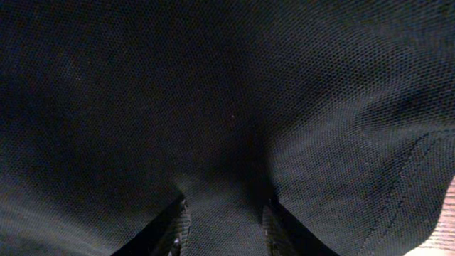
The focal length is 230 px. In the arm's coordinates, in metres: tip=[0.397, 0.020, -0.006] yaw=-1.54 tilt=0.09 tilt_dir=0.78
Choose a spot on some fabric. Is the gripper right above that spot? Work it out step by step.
Fabric: pixel (229, 103)
Where the gripper would land: (225, 207)
Gap right in the picture ~ 0.001 m
Gap up in the picture ~ 0.046 m
Picture right, in the arm's axes = (cos(yaw), sin(yaw)) = (cos(-1.54), sin(-1.54)) = (0.031, -1.000)
Picture up, in the arm's axes = (-sin(yaw), cos(yaw)) = (1.000, 0.031)
Move = gap right * picture right + gap up * picture up = 0.001 * (0.031, -1.000) + 0.046 * (1.000, 0.031) = (0.046, 0.000) m
New position = tip + move = (0.397, 0.020) + (0.046, 0.000) = (0.443, 0.020) m
Length of the move = sqrt(0.046**2 + 0.000**2) = 0.046 m
Lined up (within 0.02 m)? 0.046 >= 0.02, so no
